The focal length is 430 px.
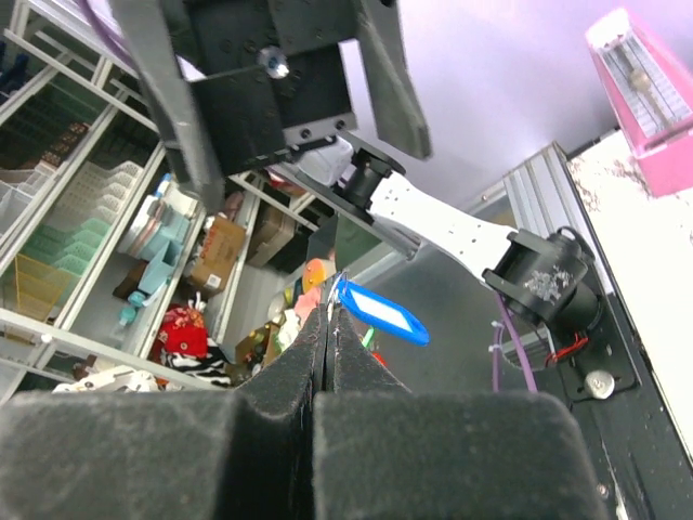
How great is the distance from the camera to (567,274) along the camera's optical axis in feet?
1.325

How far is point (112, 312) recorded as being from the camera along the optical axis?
2146mm

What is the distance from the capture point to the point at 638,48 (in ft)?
1.285

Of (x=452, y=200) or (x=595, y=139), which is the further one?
(x=452, y=200)

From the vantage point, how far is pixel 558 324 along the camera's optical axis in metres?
0.471

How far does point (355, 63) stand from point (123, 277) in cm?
203.9

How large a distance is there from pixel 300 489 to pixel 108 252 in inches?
84.62

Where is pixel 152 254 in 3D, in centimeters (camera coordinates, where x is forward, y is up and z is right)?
(216.2, 4.3, -100.8)

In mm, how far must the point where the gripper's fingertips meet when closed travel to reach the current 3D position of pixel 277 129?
121

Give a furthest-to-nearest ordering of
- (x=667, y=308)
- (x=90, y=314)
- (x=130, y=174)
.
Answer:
(x=130, y=174)
(x=90, y=314)
(x=667, y=308)

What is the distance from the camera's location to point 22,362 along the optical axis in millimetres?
1860

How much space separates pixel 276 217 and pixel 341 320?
2684 mm

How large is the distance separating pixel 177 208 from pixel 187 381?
0.929 m

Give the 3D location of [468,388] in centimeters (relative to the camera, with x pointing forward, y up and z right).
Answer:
(57.1, -16.9, 16.0)

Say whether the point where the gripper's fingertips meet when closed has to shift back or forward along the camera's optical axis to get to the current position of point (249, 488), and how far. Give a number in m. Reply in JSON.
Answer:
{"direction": "back", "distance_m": 0.106}

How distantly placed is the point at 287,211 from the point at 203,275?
0.800m

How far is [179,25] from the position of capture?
0.197 m

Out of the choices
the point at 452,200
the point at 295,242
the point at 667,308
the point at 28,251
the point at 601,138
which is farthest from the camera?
the point at 295,242

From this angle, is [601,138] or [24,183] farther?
[24,183]

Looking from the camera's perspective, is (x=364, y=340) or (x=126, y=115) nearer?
(x=364, y=340)

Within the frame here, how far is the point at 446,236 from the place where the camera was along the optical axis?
18.52 inches

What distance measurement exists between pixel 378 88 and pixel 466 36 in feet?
1.399

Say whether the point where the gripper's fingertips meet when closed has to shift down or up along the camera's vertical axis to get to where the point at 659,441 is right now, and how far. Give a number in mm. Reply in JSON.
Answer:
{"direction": "down", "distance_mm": 143}

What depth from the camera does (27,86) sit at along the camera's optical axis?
205.2 centimetres

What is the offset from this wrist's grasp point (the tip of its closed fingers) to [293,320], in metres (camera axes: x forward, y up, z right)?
(1.943, -0.263, -0.266)

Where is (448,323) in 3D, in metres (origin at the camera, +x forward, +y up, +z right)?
(0.656, -0.094, 0.153)

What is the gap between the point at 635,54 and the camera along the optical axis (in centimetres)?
39.5
